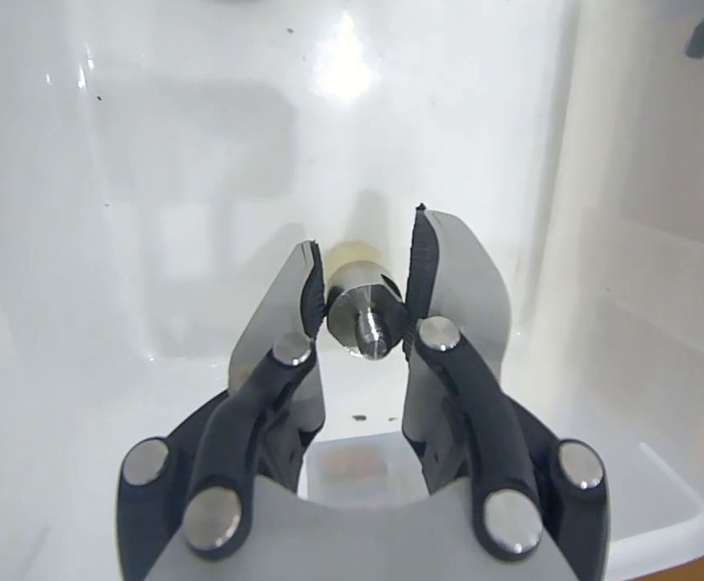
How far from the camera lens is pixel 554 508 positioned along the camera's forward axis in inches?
2.61

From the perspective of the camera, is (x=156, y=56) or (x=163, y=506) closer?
(x=163, y=506)

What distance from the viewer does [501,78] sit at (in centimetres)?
13.8

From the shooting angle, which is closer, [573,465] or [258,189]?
[573,465]

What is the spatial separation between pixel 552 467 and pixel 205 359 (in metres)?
0.144

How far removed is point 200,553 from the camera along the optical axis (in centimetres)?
5.8

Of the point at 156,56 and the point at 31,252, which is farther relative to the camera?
the point at 31,252

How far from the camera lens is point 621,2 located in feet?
0.397

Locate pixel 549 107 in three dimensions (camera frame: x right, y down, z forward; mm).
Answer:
(77, -72, 144)

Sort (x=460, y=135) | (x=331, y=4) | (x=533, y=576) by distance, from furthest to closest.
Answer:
(x=460, y=135) → (x=331, y=4) → (x=533, y=576)

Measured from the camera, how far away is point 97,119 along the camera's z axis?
0.131 meters

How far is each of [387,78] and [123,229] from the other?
11.0cm

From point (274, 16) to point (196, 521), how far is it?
13.7 centimetres

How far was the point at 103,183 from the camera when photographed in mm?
140

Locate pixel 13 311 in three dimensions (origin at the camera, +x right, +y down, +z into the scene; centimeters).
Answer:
(-12.8, 0.8, 15.7)

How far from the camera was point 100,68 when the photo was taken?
12.5 centimetres

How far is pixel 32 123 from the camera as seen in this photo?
0.129 meters

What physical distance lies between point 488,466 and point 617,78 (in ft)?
0.474

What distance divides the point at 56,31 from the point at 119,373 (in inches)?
5.02

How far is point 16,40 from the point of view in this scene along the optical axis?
0.118m

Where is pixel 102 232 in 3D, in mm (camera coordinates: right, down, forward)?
(-91, -21, 148)

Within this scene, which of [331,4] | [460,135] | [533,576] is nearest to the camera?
[533,576]

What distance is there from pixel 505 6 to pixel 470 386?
0.438 ft
